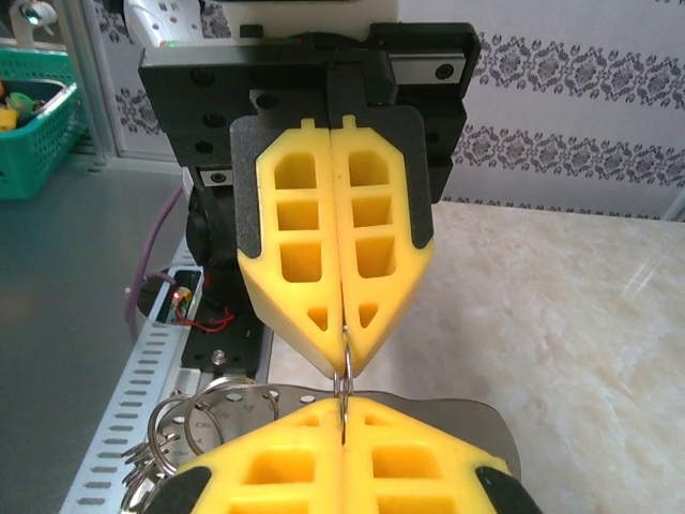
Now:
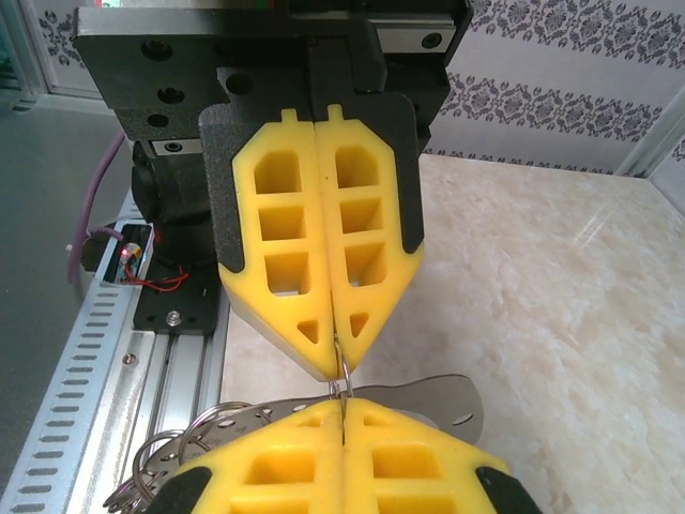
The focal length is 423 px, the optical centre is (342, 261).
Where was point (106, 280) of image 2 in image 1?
[158, 320]
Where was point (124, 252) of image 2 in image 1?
[176, 295]
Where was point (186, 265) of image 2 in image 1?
[232, 307]
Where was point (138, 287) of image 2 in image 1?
[187, 327]
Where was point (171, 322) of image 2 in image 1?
[216, 361]
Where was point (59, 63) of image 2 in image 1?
[128, 131]
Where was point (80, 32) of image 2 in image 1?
moved
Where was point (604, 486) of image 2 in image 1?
out of view
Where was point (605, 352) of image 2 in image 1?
[664, 403]
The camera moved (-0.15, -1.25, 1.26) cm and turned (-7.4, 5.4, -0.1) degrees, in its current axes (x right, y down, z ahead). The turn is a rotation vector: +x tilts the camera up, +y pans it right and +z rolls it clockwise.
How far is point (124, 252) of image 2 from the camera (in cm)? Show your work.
Match in image 1: (176, 295)
Lens distortion: small
With the camera's turn undone = (176, 295) rotated by (7.4, -5.4, 0.1) degrees = (128, 240)
Shift in y = 240 - 252 = -12 px
Pixels from centre = 240 - 261 = -21 px
Depth = (focal length * move down - pixels from centre * move ahead) / shift = (423 * (-1.25) - (-21) * 1.26) / (-12) = (-528.75 - (-26.46)) / (-12) = -502.29 / (-12) = 41.9 cm
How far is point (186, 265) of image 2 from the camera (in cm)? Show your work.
Match in image 1: (232, 307)
Lens distortion: small
With the camera's turn undone = (232, 307) rotated by (7.4, -5.4, 0.1) degrees = (189, 252)
Shift in y = 252 - 265 = -13 px
Pixels from centre = 252 - 261 = -9 px
Depth = (focal length * move down - pixels from centre * move ahead) / shift = (423 * (-1.25) - (-9) * 1.26) / (-13) = (-528.75 - (-11.34)) / (-13) = -517.41 / (-13) = 39.8 cm
